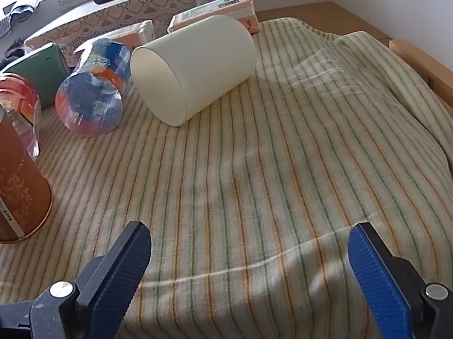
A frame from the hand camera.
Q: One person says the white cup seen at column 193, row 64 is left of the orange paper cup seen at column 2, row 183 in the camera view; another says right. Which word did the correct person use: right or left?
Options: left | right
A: right
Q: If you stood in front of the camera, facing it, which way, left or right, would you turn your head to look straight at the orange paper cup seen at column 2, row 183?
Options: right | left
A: right
